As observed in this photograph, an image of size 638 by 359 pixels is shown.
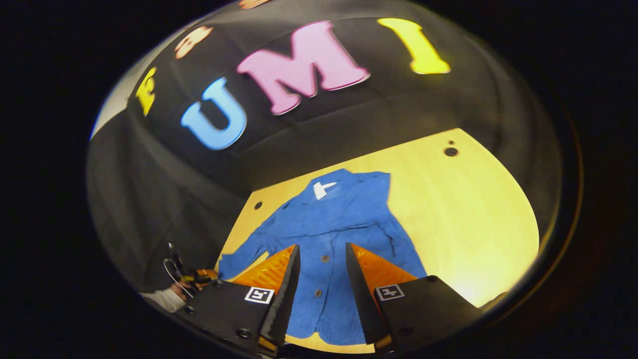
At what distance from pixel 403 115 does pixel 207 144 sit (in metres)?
0.87

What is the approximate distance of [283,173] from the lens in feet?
2.52

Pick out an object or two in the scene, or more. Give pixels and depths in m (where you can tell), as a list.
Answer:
- blue buttoned cardigan (331, 225): 0.428 m
- yellow wooden table (463, 209)

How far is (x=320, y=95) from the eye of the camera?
45.5cm

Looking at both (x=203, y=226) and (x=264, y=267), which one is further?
(x=203, y=226)

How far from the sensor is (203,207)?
812 mm

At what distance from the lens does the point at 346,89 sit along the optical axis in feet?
1.40

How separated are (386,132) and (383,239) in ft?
1.44

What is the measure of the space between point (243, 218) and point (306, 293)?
1.856 ft

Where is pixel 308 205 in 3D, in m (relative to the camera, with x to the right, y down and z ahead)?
(-0.039, 0.086, 0.552)

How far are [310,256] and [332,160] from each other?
0.45m

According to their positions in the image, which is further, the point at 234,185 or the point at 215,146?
the point at 234,185

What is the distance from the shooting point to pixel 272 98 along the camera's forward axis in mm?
466

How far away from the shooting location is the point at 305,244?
1.380 ft

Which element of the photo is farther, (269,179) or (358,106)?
(269,179)

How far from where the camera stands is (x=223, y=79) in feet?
1.25

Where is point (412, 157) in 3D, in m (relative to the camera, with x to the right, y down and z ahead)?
(0.330, -0.106, 0.495)

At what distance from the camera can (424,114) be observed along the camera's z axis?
17.75 inches
